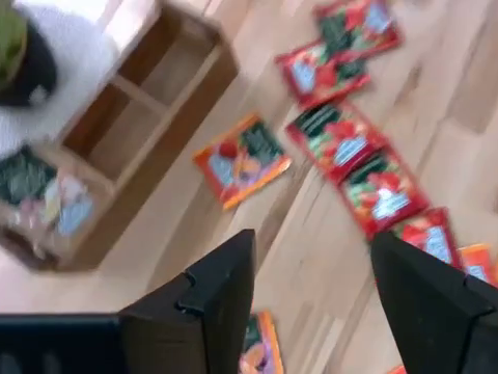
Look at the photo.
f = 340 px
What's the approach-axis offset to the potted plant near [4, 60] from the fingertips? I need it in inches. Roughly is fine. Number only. 8
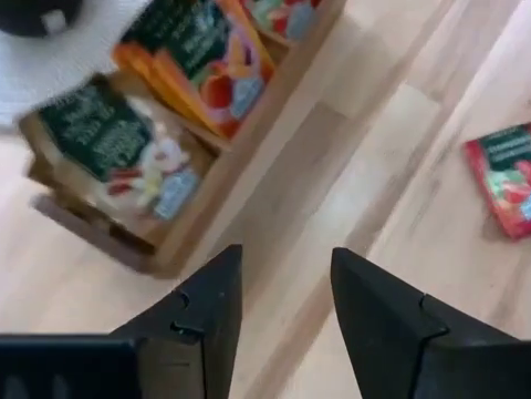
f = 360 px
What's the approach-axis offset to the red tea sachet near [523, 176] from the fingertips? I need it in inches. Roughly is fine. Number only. 6
